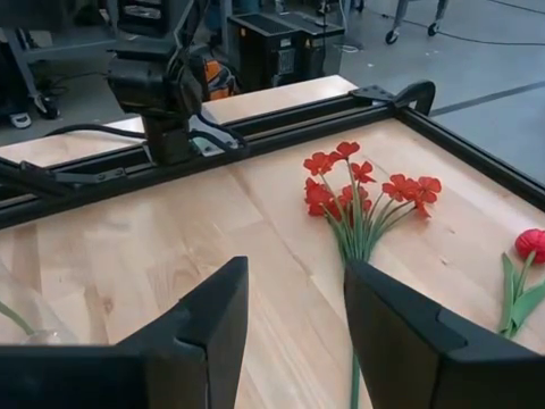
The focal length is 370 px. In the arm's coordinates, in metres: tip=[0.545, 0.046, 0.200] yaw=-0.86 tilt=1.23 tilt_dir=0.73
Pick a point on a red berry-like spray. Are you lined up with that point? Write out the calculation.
Red berry-like spray: at (365, 193)
Where the gripper would land if lowered straight down: below the image
Offset right in the image ≈ 0.096 m
Offset up in the image ≈ 0.265 m
Image right, in the arm's axes = (cos(yaw), sin(yaw)) = (cos(-0.86), sin(-0.86)) = (0.652, -0.758)
Image up, in the arm's axes = (-sin(yaw), cos(yaw)) = (0.758, 0.652)
Move = offset right × image right + offset up × image up = 0.096 × (0.652, -0.758) + 0.265 × (0.758, 0.652) = (0.263, 0.100) m
New position = tip + move = (0.545, 0.046) + (0.263, 0.100) = (0.808, 0.146) m
Distance to move = √(0.263² + 0.100²) = 0.281 m
Lined up (within 0.02 m)? 0.281 ≥ 0.02, so no
